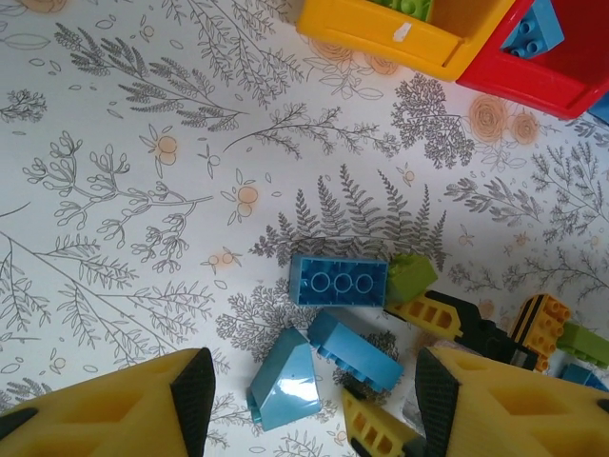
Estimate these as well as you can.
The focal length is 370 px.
Query: The arm sets a ruler down so it separates the blue brick @ (337, 343) from the green brick @ (578, 342). Which side of the ruler is the green brick @ (578, 342) on in the image, left or right?
Result: right
Query: Pushing the green brick @ (578, 342) in a straight line until it touches the blue brick @ (337, 343): which way does the green brick @ (578, 342) travel in the camera's view, left or right?
Result: left
